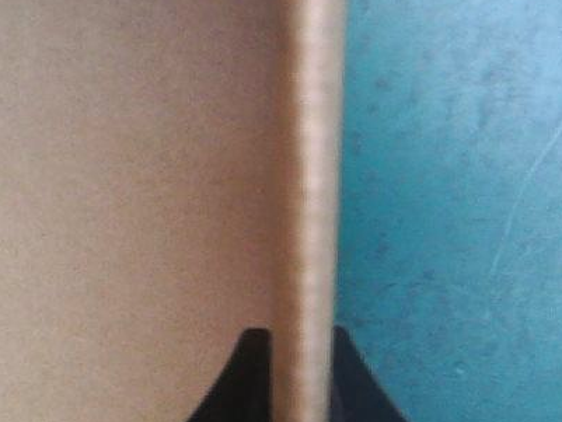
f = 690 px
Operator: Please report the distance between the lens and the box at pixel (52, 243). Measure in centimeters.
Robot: 16.6
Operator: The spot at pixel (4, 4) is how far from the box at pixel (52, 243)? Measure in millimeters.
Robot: 55
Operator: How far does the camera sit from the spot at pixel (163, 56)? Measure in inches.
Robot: 6.0
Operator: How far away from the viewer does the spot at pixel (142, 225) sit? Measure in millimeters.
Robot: 163
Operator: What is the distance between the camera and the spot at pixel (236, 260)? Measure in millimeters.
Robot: 164
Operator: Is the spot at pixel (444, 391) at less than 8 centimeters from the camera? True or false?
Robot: False
